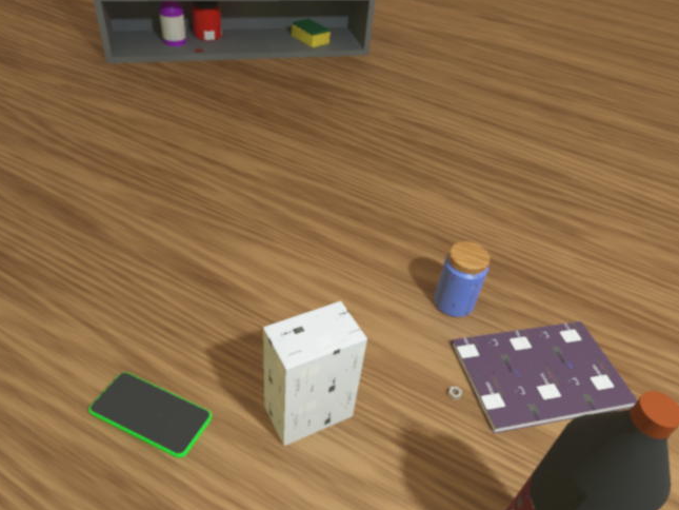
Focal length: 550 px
What's the z-distance of pixel x=663, y=235 from the camera? Use a full sentence.
Seen from the camera, pixel x=663, y=235 lies at a depth of 106.8 cm.
Which is farther from the spot the photo was taken from, the box at x=312, y=371 or pixel x=598, y=406? Use a full sentence.
Out of the box at x=312, y=371 and pixel x=598, y=406, the one further from the camera is pixel x=598, y=406.
Would the jar at x=461, y=278 be farther from the viewpoint than the bottle at x=585, y=495? Answer yes or no.
yes
Can you tell how far pixel x=121, y=407 is from the camera? Use a full sentence.
In camera coordinates, pixel x=121, y=407 has a depth of 68.7 cm.
the camera and pixel x=502, y=450 less than 200 cm apart? Answer yes or no.
yes
depth check: pixel x=608, y=363 beyond pixel x=656, y=455? Answer yes or no.
yes
For this image, is the camera closer to the book at x=540, y=375 or not, when compared with pixel x=298, y=233? Answer yes or no.
yes
